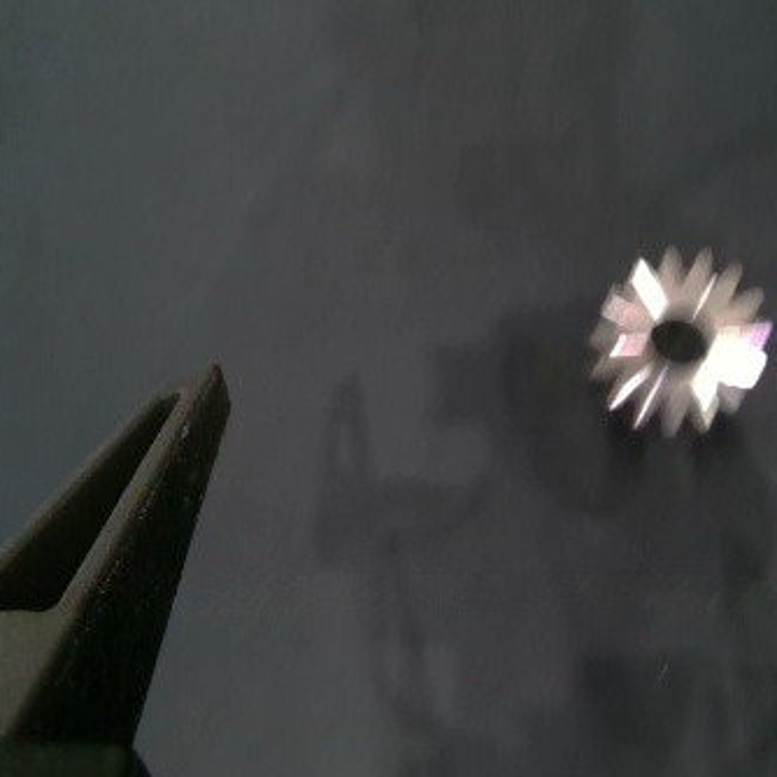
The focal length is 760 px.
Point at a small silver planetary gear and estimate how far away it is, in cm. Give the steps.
Position in the image: (678, 338)
Endpoints: (604, 309), (760, 376)
Apparent size = sqrt((760 - 604)**2 + (376 - 309)**2) = 170 px
Physical size ~ 4.5 cm
Distance from the camera = focal length * physical size / apparent size = 760 * 4.5 / 170 = 20.1 cm
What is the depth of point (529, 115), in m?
0.208
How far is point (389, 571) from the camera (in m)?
0.227
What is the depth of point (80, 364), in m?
0.231
